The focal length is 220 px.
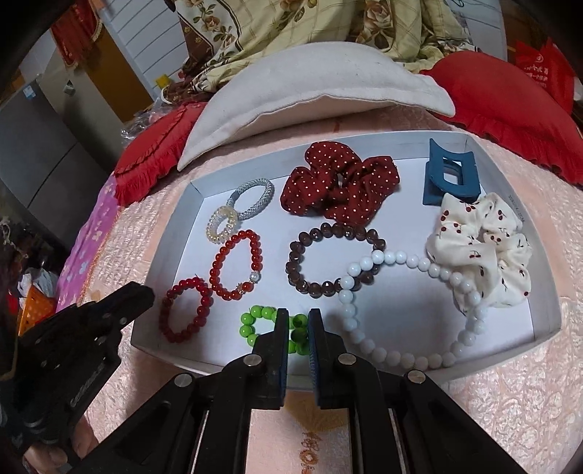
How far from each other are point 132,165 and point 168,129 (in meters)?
0.102

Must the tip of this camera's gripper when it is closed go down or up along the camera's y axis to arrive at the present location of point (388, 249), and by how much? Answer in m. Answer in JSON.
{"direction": "up", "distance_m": 0.044}

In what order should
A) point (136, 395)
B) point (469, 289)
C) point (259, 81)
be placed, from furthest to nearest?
point (259, 81) > point (136, 395) > point (469, 289)

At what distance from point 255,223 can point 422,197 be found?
6.30 inches

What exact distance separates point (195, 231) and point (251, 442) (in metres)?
0.225

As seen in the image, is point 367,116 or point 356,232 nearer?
point 356,232

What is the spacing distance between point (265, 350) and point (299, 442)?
0.085 metres

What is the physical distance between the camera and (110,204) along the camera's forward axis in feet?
1.596

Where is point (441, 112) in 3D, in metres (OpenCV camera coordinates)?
(0.162, -0.161, 0.167)

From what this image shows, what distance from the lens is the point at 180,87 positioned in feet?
2.037

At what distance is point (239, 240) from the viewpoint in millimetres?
212

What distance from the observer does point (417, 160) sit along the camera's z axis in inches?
7.64

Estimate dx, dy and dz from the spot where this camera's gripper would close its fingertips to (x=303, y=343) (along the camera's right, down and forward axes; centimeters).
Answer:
(0.5, 1.7, 0.6)

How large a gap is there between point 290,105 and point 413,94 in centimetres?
14.5

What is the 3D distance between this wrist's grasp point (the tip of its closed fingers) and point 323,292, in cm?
3.5

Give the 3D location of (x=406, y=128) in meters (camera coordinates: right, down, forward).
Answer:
(0.146, -0.169, 0.229)

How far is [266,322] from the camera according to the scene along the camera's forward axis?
16.3cm

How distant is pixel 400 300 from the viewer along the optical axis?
0.138m

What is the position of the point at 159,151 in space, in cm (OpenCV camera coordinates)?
(-25.2, -20.2, 33.3)

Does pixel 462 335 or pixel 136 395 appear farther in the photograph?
pixel 136 395

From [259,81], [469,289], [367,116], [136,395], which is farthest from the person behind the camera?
[367,116]

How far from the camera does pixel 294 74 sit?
0.708 ft

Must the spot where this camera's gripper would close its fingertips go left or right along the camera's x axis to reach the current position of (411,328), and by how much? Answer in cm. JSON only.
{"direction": "right", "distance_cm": 7.5}

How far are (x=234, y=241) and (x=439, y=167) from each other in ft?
0.649

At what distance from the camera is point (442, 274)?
12.6cm

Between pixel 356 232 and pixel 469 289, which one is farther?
pixel 356 232

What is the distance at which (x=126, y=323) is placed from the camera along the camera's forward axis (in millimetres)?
121
